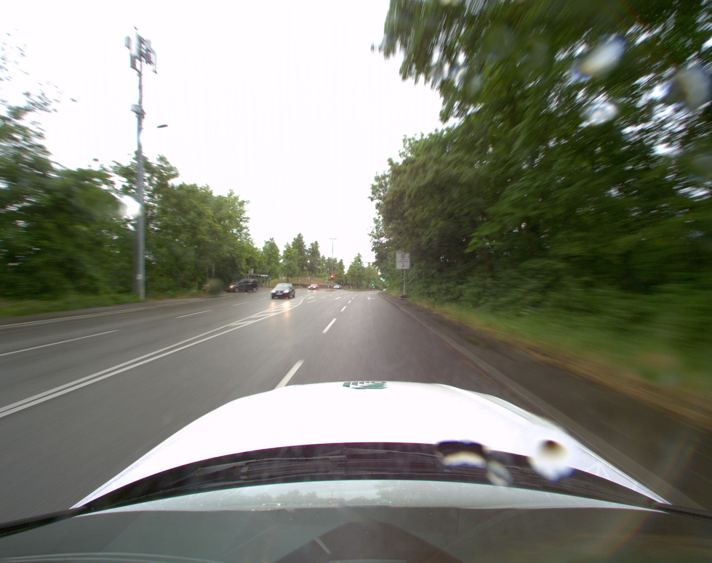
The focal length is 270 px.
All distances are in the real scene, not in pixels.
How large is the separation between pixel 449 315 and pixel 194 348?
8.38 metres

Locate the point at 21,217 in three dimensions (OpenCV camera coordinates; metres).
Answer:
(-15.14, -2.73, 11.88)

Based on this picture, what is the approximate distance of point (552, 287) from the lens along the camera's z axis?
25.4 feet

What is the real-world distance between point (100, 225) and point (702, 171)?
83.3 feet

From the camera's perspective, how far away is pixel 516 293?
8.37 metres

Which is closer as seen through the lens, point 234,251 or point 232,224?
point 232,224

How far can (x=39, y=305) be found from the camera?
11737 millimetres

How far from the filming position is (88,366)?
4.83m

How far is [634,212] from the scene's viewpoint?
803 cm

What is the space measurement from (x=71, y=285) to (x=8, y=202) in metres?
4.58

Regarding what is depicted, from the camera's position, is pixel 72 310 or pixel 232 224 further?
pixel 232 224

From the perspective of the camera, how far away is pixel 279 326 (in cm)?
912

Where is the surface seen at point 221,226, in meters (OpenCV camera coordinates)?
(-14.71, -5.50, 28.07)

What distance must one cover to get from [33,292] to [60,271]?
1534 mm

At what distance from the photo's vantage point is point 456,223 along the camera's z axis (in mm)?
14657

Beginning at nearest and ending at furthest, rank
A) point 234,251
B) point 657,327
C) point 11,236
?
point 657,327
point 11,236
point 234,251

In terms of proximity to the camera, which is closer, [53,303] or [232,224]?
[53,303]

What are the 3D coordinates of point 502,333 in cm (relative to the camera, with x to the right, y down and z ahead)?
(335, 126, 632)

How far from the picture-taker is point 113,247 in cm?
1795

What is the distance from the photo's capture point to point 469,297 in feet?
34.8

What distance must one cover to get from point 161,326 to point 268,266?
6255 cm

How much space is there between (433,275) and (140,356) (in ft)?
49.9

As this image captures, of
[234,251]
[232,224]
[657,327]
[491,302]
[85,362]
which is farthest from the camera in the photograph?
[234,251]
